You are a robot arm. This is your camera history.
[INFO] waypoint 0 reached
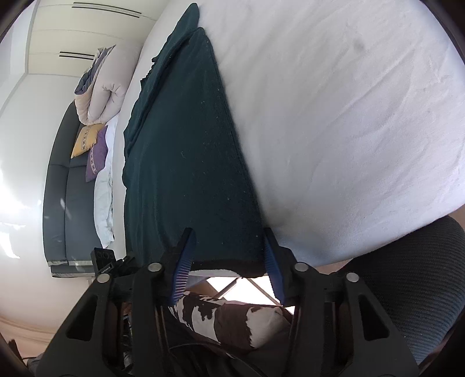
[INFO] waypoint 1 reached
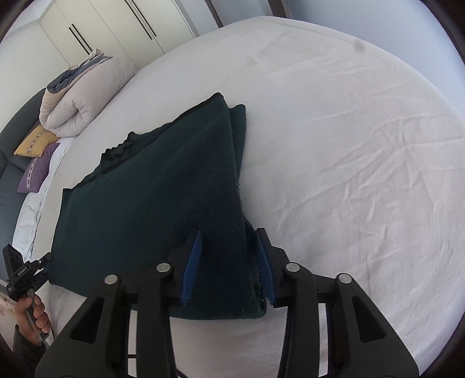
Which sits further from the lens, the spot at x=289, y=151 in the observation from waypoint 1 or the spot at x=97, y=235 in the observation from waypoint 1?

the spot at x=97, y=235 in the observation from waypoint 1

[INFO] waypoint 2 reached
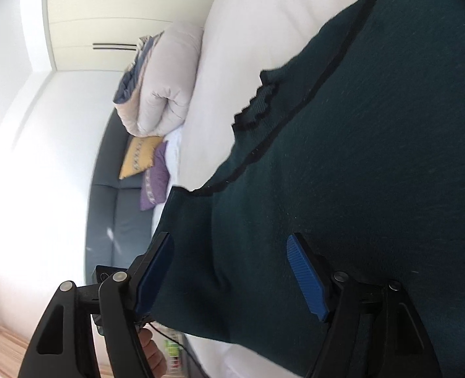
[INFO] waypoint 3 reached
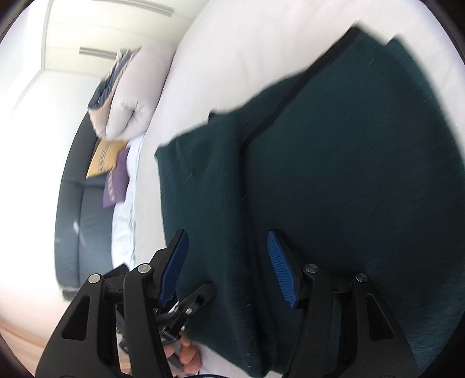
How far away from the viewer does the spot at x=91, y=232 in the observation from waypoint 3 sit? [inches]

51.7 inches

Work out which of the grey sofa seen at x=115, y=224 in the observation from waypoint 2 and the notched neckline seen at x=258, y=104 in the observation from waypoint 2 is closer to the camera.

the notched neckline

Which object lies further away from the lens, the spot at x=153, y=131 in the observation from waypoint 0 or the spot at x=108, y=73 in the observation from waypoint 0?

the spot at x=108, y=73 in the observation from waypoint 0

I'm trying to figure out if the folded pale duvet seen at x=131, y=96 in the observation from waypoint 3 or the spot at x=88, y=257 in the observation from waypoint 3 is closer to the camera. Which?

the folded pale duvet seen at x=131, y=96 in the observation from waypoint 3

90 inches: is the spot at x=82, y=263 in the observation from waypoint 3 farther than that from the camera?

no

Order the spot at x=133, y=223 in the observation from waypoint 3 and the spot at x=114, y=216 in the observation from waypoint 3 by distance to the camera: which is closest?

the spot at x=133, y=223 in the observation from waypoint 3

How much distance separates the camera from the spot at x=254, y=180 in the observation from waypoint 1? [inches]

7.3 inches

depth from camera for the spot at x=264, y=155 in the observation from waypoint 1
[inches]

7.7 inches

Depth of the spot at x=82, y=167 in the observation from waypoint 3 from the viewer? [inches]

56.2 inches

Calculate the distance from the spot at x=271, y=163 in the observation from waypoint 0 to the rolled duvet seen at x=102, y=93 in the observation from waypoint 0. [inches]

67.6 inches

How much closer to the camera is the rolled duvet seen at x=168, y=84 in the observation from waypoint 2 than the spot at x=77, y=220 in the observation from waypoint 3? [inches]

11.0 inches

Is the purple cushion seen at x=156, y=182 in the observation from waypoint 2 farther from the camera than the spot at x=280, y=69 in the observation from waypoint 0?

yes

